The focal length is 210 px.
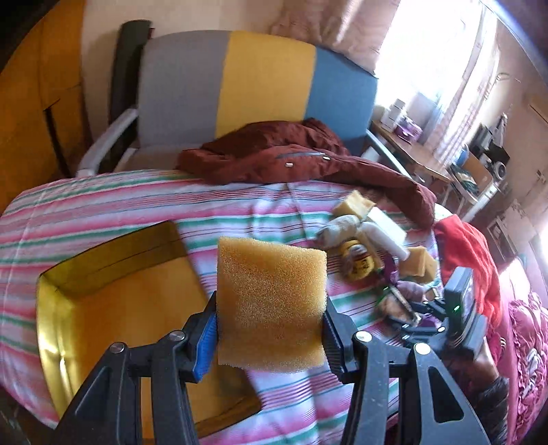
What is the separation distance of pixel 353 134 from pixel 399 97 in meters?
0.652

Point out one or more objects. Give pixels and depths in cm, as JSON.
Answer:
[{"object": "yellow sponge", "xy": [270, 304], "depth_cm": 9.6}, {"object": "striped sheet", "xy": [113, 202], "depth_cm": 34.5}, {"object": "gold-lined box", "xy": [113, 308], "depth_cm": 23.8}]

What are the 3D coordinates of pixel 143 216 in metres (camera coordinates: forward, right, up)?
(0.342, -0.234, 0.043)

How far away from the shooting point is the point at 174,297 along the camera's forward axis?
27.4cm

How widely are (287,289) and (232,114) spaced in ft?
2.984

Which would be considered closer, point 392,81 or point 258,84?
point 258,84

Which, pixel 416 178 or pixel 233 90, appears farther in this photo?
pixel 416 178

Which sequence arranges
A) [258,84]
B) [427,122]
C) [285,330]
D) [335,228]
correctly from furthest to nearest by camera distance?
[427,122] → [258,84] → [335,228] → [285,330]

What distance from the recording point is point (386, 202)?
21.13 inches

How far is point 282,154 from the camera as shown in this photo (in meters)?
0.410

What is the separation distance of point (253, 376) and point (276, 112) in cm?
94.2

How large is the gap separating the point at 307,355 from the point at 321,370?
208 mm

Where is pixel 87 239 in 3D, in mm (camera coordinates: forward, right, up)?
(286, -341, -1)

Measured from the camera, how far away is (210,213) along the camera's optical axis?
1.224ft

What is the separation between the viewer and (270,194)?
436 millimetres

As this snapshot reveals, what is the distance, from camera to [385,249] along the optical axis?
1.228 feet

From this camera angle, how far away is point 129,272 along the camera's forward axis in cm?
27.6

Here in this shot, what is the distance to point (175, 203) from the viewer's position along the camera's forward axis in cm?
37.3
